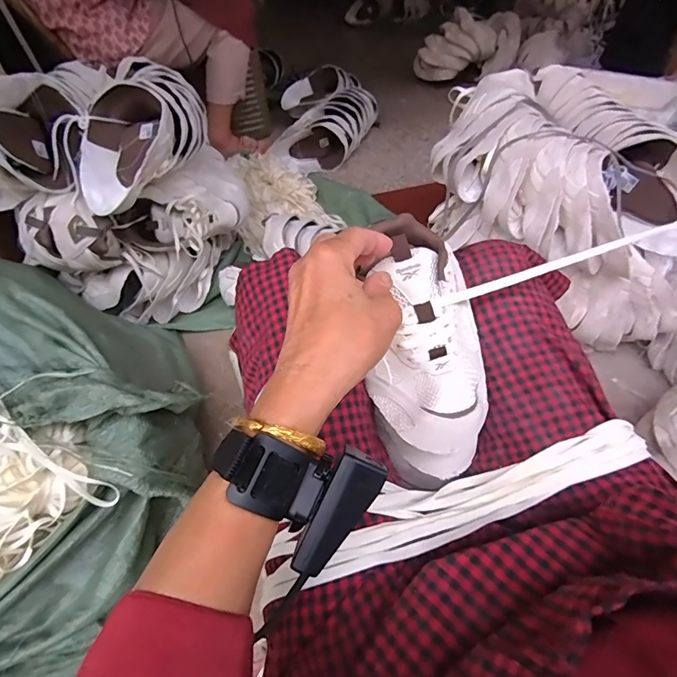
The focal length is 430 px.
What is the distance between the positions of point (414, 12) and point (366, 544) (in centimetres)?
271.1

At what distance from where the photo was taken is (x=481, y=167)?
0.73 metres

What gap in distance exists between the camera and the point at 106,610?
1.762 feet

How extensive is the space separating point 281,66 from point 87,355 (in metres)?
1.61

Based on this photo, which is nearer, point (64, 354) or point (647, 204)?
point (64, 354)

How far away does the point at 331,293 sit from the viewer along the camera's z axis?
0.26 m

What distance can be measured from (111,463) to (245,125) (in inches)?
47.60

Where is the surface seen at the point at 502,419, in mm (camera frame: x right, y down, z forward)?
(149, 73, 394)

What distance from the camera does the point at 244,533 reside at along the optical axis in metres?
0.20

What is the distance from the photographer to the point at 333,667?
280 mm

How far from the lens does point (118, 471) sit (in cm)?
54.6

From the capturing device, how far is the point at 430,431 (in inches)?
13.79

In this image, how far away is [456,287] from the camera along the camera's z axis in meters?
0.38

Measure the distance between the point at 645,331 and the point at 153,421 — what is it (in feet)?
2.60

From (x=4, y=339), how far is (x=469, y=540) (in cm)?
71.1

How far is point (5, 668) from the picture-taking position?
1.596 ft

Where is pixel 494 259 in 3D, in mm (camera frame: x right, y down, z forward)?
(156, -79, 433)

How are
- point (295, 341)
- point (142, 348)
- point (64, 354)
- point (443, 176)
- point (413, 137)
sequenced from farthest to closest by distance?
point (413, 137) > point (443, 176) > point (142, 348) > point (64, 354) > point (295, 341)

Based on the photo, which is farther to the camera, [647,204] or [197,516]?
[647,204]

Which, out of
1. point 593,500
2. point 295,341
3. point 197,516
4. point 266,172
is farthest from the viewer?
point 266,172

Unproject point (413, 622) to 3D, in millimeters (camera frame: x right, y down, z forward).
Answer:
(47, 177, 270)

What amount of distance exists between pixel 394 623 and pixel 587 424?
0.23 meters

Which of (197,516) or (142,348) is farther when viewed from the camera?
(142,348)
